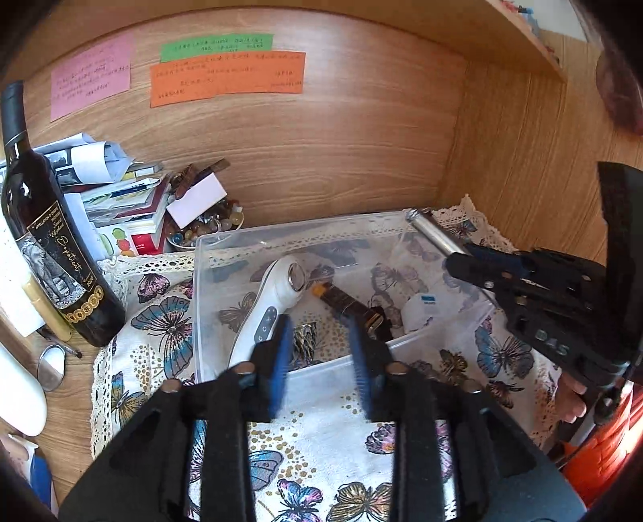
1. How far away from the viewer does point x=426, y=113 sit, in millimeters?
357
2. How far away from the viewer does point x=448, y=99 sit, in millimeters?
346
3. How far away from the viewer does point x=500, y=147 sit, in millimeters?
309
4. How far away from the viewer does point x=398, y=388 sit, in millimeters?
71
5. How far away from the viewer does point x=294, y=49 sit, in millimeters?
235
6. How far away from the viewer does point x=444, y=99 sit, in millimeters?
344
